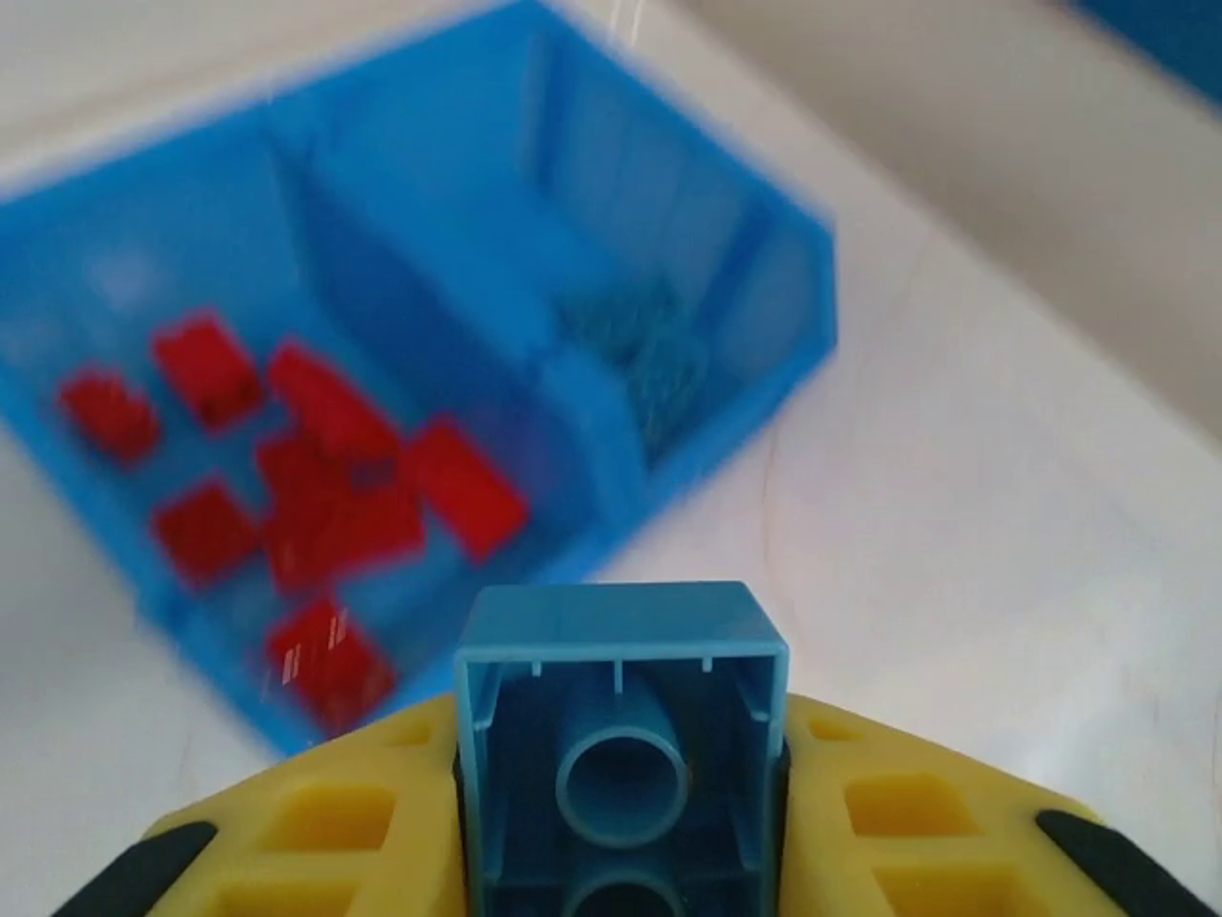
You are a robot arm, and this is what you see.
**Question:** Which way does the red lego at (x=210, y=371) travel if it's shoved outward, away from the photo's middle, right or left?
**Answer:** Left

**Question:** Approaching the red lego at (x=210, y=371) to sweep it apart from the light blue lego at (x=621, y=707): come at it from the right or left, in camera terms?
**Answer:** Right

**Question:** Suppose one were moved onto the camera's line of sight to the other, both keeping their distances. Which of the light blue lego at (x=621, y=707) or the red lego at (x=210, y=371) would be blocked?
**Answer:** The red lego

